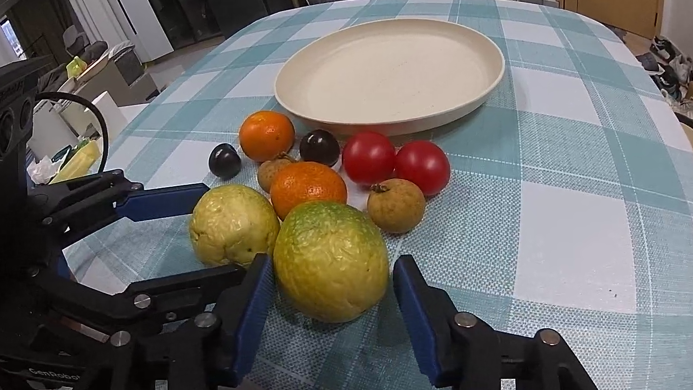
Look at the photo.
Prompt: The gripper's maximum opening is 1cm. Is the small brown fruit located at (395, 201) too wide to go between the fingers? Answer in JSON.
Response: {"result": true}

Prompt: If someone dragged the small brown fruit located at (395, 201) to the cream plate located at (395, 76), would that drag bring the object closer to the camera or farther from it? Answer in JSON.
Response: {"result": "farther"}

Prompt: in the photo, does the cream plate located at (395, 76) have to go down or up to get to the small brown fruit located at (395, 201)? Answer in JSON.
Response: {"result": "down"}

